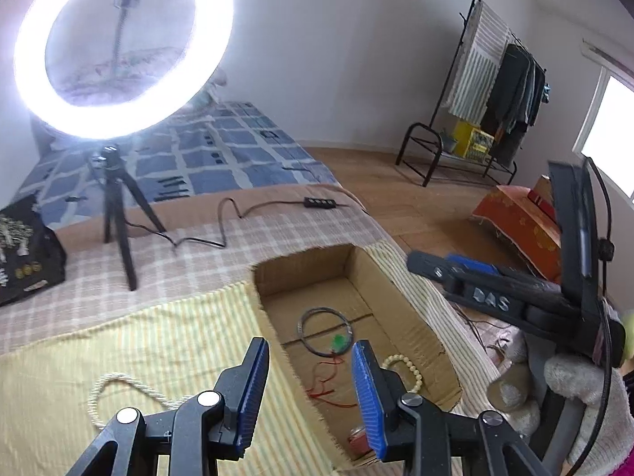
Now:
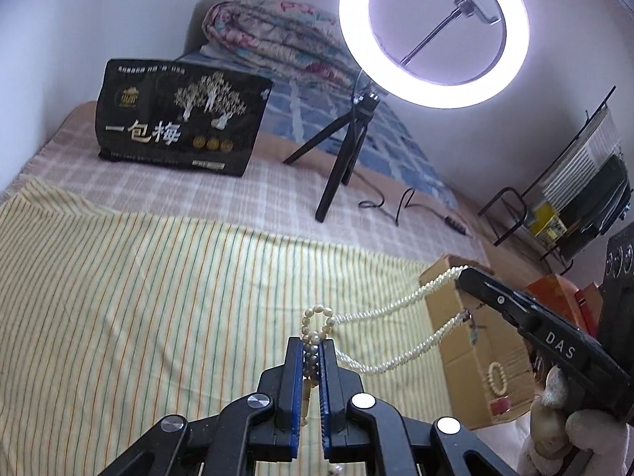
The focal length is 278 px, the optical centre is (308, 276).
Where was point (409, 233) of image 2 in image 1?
[241, 248]
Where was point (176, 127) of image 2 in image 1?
[1, 271]
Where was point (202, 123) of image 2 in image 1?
[14, 257]
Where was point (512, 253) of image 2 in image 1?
[448, 184]
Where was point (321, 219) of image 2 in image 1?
[133, 288]
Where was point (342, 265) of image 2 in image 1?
[146, 332]
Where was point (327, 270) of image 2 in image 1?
[131, 344]
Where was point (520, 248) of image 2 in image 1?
[454, 176]
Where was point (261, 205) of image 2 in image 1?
[76, 303]
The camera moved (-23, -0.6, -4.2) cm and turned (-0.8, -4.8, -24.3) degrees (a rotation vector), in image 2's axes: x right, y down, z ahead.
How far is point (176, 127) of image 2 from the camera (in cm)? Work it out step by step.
In image 1: (1, 271)
Lens distortion: too large to triangulate
Depth by eye ≈ 29.5 cm
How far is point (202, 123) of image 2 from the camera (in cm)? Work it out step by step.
In image 1: (14, 257)
Lens distortion: too large to triangulate
Depth by eye ≈ 30.4 cm
